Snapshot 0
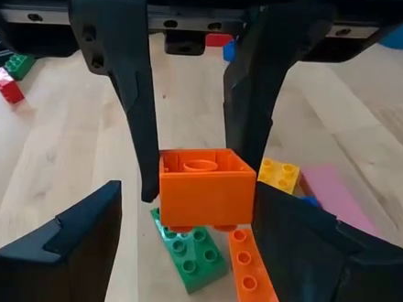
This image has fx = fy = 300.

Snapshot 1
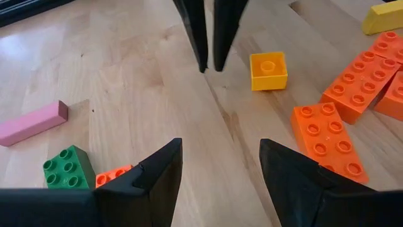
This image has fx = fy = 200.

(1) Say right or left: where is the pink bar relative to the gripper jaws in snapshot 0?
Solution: right
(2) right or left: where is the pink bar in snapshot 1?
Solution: left
